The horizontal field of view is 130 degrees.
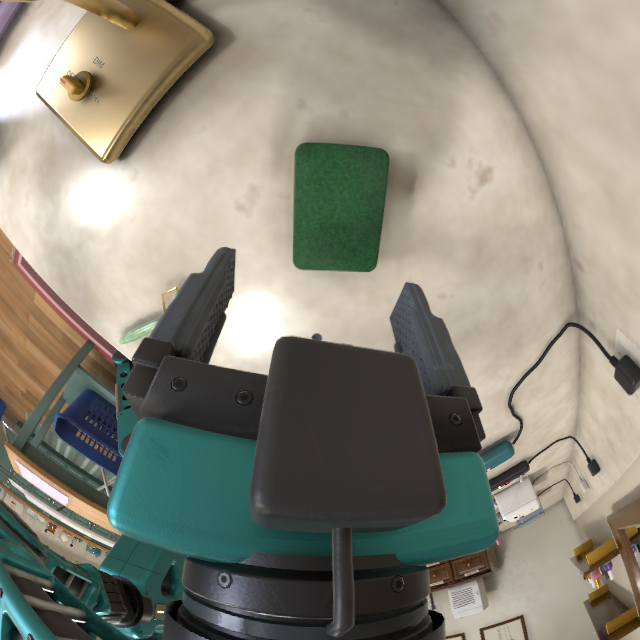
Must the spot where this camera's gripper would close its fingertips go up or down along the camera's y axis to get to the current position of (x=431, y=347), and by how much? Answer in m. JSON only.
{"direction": "down", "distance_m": 0.032}

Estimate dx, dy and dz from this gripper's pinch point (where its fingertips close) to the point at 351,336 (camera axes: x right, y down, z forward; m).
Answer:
(0.033, 0.037, 0.128)

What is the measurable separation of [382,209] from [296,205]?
2.39 inches

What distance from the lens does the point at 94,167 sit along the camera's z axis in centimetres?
17.3

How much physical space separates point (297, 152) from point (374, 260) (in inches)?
3.83

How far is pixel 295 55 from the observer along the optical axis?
0.474ft

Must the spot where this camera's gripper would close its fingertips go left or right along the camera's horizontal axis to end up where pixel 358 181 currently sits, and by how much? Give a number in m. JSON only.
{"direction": "right", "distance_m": 0.027}

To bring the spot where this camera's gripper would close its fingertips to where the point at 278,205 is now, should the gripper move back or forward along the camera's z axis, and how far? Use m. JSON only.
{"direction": "forward", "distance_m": 0.055}

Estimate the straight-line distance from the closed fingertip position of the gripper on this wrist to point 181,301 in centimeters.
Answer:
7.8

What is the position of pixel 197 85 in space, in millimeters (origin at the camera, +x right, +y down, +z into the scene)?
(-96, -184, 151)

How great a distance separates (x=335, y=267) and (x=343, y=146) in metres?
0.089

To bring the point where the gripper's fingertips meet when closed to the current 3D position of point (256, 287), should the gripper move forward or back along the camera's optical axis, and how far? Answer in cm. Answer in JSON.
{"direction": "forward", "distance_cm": 9.4}

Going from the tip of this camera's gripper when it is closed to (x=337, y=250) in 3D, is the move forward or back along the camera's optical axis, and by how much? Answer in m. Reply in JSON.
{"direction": "forward", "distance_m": 0.045}

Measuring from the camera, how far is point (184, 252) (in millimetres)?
229

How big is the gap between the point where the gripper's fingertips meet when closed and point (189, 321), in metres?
0.080

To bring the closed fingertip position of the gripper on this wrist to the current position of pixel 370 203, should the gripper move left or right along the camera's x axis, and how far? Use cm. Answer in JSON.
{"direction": "right", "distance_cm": 3.6}

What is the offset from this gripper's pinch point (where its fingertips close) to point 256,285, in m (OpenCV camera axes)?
(-0.057, -0.012, 0.093)

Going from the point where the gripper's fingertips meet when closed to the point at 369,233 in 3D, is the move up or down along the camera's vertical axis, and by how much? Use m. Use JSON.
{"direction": "up", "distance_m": 0.043}

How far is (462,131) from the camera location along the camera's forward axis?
17.7 cm

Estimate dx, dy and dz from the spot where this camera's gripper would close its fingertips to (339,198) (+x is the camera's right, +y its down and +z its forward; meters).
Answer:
(0.014, -0.064, 0.024)
